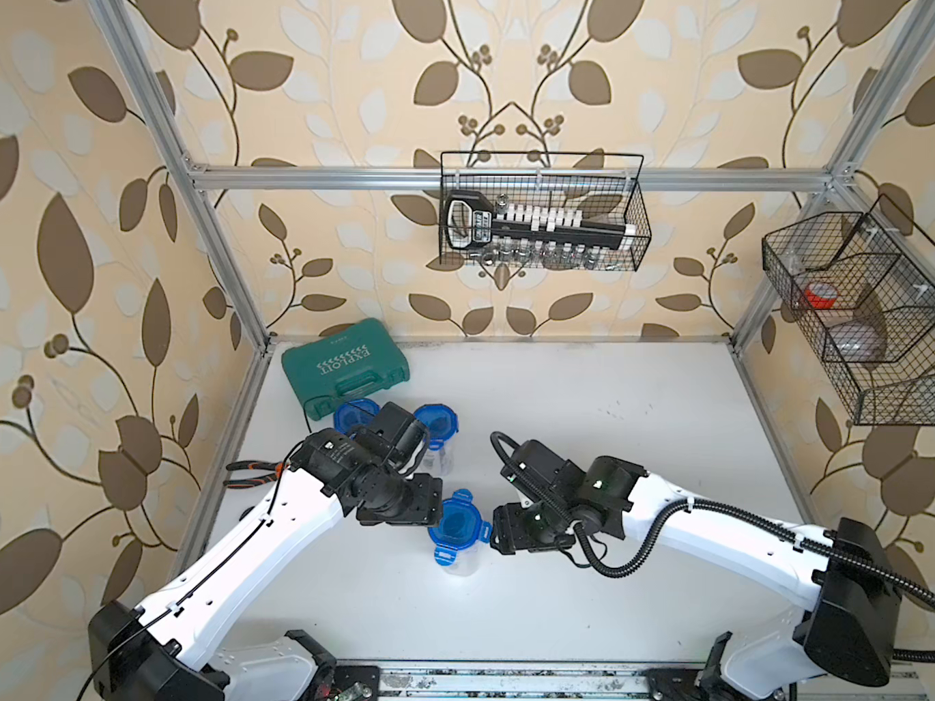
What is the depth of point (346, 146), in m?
0.916
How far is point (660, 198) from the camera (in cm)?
98.5
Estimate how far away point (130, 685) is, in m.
0.427
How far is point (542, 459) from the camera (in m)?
0.613
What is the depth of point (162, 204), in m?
0.897
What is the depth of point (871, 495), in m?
0.877
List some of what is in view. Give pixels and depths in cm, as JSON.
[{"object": "green plastic tool case", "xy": [362, 360], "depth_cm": 113.2}, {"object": "aluminium frame", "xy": [201, 185], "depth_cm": 95.2}, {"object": "black socket wrench set", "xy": [506, 232], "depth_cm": 87.3}, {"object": "red tape roll", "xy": [820, 295], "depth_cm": 82.7}]
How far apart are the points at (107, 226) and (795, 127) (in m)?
1.151
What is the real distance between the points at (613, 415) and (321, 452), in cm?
74.7
